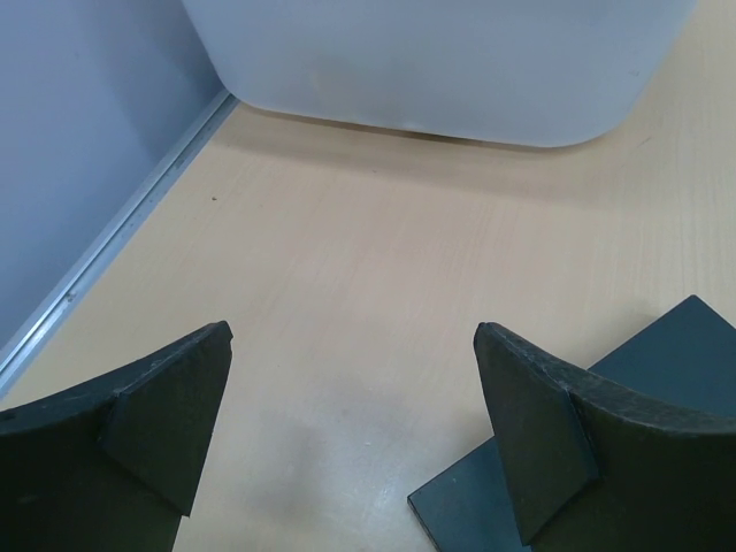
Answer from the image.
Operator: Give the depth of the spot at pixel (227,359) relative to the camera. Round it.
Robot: 6 inches
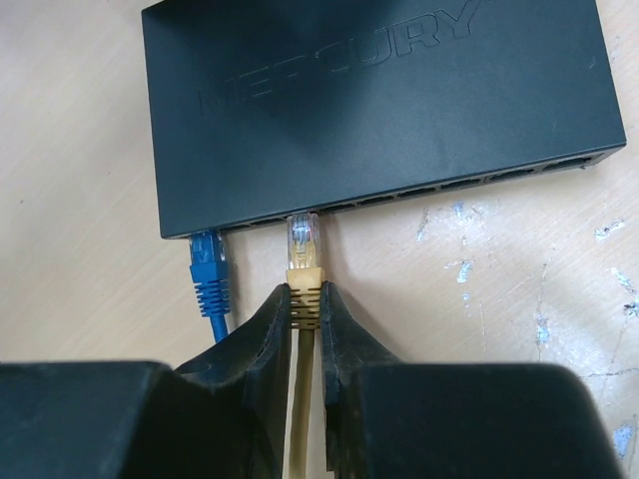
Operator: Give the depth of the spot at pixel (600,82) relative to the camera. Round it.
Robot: 4 inches
